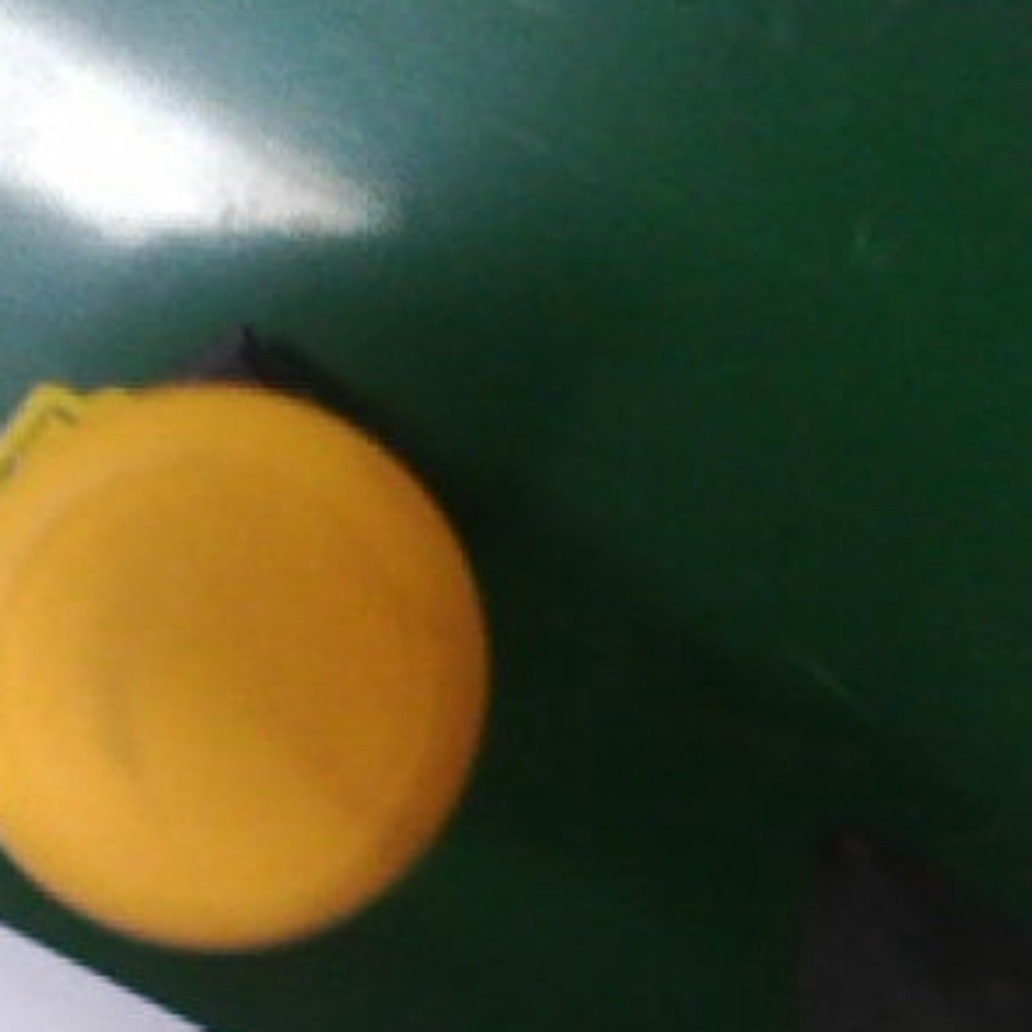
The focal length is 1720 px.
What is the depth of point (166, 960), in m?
0.200
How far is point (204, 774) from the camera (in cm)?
12.6
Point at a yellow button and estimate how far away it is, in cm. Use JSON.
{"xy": [215, 659], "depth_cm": 12.6}
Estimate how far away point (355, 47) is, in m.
0.187
